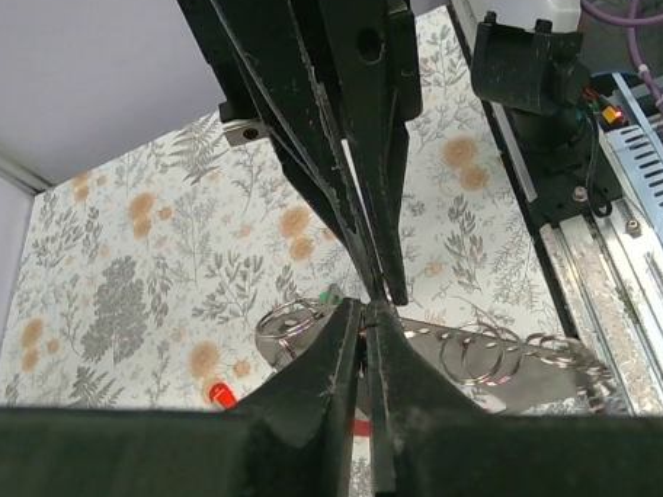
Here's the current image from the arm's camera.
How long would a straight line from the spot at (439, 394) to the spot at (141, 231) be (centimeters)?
74.0 cm.
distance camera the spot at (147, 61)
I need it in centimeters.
80.9 cm.
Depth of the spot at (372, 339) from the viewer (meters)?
0.114 m.
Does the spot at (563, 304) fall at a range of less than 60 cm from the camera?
Yep.
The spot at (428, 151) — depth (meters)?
0.615 m.
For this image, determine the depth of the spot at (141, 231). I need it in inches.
30.5 in.
